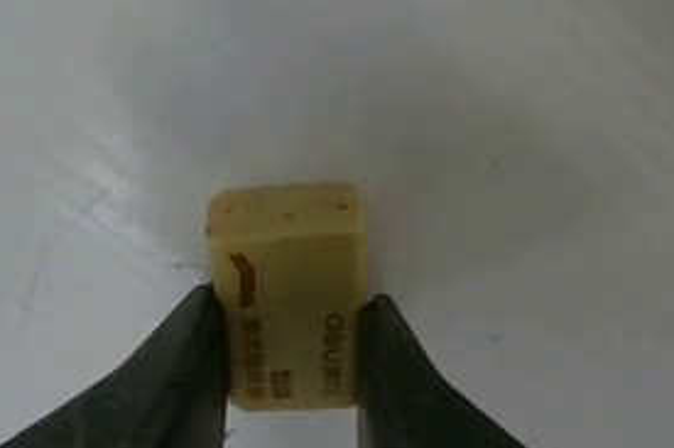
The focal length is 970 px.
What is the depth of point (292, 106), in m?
0.135
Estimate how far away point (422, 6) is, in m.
0.127
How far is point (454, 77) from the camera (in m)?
0.133
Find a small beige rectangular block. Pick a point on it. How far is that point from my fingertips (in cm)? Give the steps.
Where the fingertips would meet: at (292, 310), depth ≈ 14.9 cm
Small beige rectangular block: at (290, 265), depth ≈ 13.7 cm
Ahead = object depth - fingertip depth = 13.7 - 14.9 = -1.2 cm
Right of the fingertips ≈ 0.0 cm
Down from the fingertips ≈ -0.8 cm
Total distance = √(ahead² + right² + down²) = √((-1.2)² + 0.0² + (-0.8)²) = 1.4 cm
